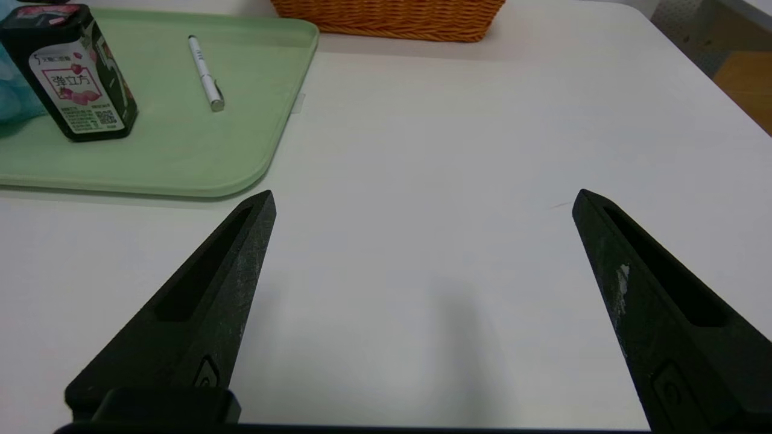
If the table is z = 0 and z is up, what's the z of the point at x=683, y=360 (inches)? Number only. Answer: 4.5
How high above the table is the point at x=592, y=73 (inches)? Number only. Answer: 0.0
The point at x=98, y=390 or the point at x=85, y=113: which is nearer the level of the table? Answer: point at x=85, y=113
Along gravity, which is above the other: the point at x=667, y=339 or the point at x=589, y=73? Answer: point at x=667, y=339
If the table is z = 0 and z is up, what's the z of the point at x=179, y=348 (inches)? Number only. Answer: 4.6
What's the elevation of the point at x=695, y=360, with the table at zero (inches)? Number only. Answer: 4.6
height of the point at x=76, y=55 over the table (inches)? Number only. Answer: 2.5
